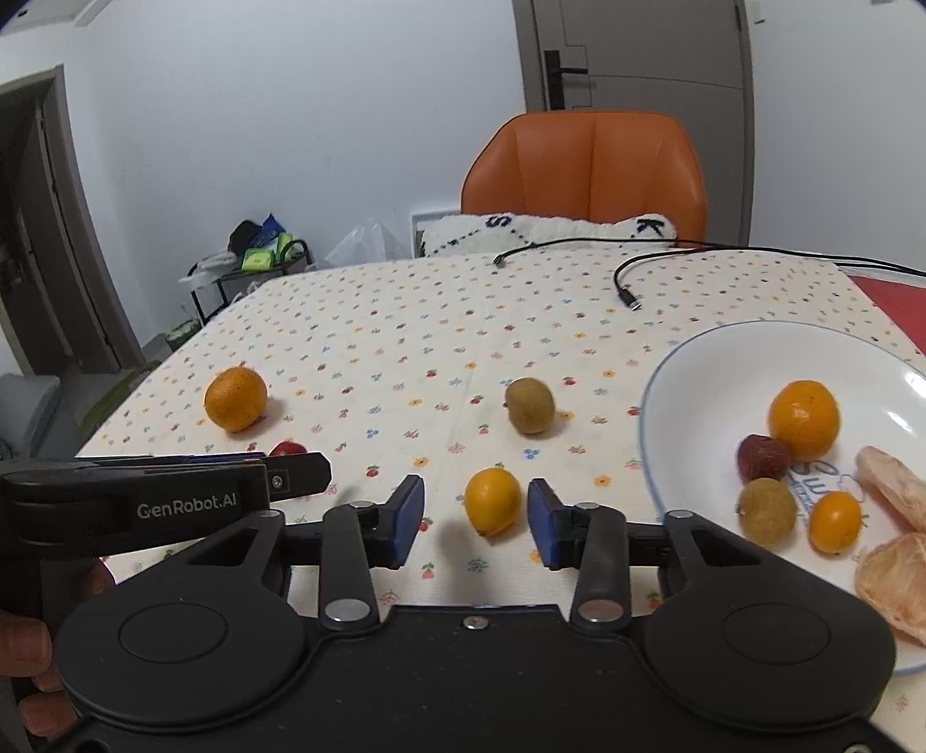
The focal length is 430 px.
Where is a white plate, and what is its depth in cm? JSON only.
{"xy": [712, 390], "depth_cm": 19.3}
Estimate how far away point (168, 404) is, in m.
0.293
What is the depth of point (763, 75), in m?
0.976
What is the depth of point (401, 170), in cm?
154.0
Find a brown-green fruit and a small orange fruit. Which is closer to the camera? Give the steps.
Brown-green fruit: pixel (528, 398), depth ≈ 21.0 cm
Small orange fruit: pixel (805, 411), depth ≈ 15.1 cm
Compare the depths: 15.1 < 21.0
Closer to the camera: small orange fruit
